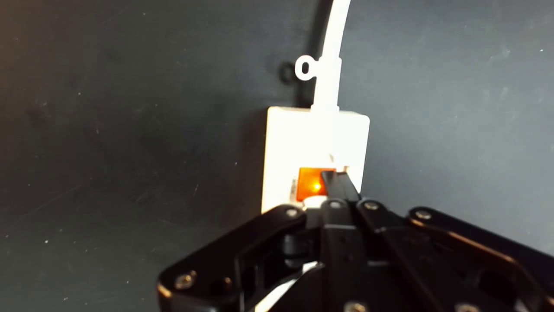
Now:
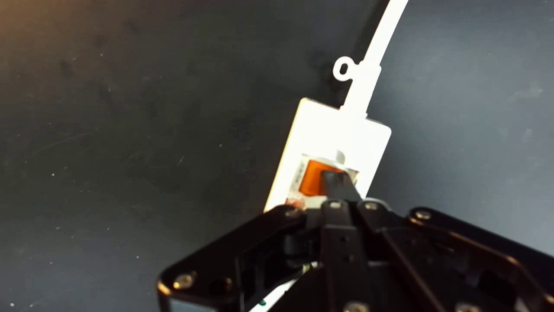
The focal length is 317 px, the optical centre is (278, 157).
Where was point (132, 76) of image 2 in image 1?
[121, 110]
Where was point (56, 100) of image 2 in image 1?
[32, 156]
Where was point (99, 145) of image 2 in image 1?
[97, 195]
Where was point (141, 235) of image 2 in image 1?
hidden
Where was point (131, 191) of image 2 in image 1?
[147, 235]
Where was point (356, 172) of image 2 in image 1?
moved
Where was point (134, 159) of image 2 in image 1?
[143, 200]
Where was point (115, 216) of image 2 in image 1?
[133, 266]
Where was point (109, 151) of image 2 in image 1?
[112, 199]
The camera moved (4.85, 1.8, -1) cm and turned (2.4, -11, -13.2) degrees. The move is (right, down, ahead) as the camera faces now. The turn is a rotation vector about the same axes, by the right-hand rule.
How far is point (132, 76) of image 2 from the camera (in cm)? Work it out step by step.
In image 1: (121, 110)
Lens distortion: small
Without the rotation = (121, 110) rotated by (-2.4, 11, 13.2) degrees = (203, 101)
Disparity in x = 203 − 132 = 71 px
Pixels from centre = 203 − 278 = -75 px
Depth = (focal length × move right − pixels from centre × move ahead) / disparity = (317 × 4.85 − (-75) × (-1)) / 71 = (1537.45 − 75) / 71 = 1462.45 / 71 = 20.6 cm
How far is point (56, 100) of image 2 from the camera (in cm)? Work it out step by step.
In image 1: (32, 156)
Lens distortion: small
Without the rotation = (32, 156) rotated by (-2.4, 11, 13.2) degrees = (122, 125)
Disparity in x = 122 − 56 = 66 px
Pixels from centre = 122 − 278 = -156 px
Depth = (focal length × move right − pixels from centre × move ahead) / disparity = (317 × 4.85 − (-156) × (-1)) / 66 = (1537.45 − 156) / 66 = 1381.45 / 66 = 20.9 cm
